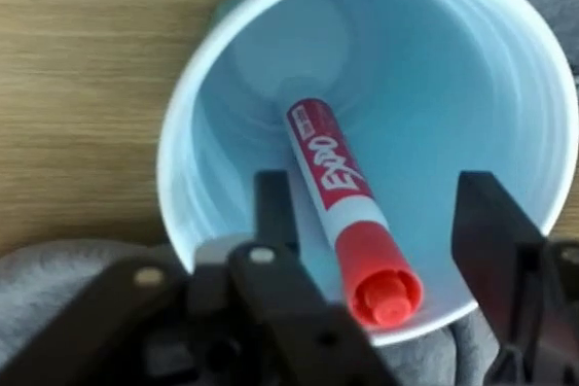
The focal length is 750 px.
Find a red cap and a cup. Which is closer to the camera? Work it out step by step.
Red cap: at (382, 285), depth ~ 18.1 cm
Cup: at (391, 30), depth ~ 25.7 cm
Comparison: 18.1 < 25.7
Closer to the camera: red cap
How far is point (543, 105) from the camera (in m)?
0.182
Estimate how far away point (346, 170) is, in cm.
22.1
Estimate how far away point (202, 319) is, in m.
0.117
